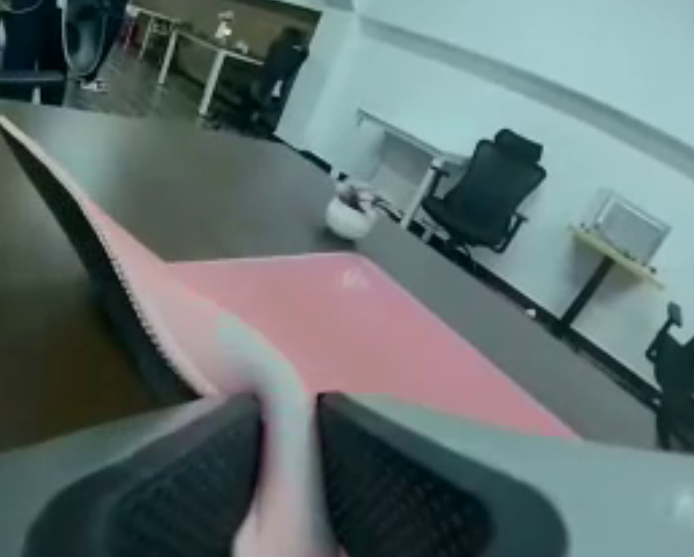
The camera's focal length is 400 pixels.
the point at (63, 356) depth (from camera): 0.20 m.
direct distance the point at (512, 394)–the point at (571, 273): 2.64 m.
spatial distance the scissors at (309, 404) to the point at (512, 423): Not in frame.
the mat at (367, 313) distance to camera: 0.39 m.
